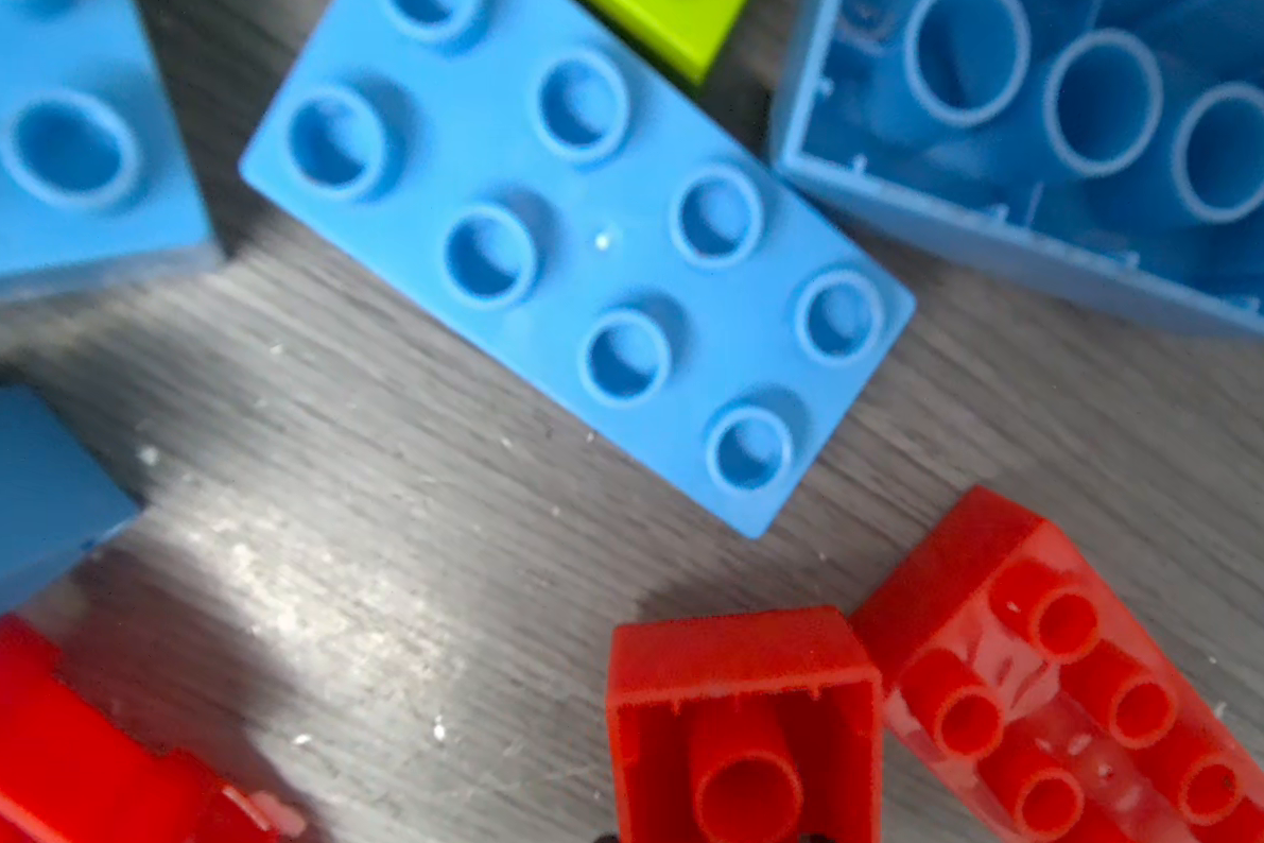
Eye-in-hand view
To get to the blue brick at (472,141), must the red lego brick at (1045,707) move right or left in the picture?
left
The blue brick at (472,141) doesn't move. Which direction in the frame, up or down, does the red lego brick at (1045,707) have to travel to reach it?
up
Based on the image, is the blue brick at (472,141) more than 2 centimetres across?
yes
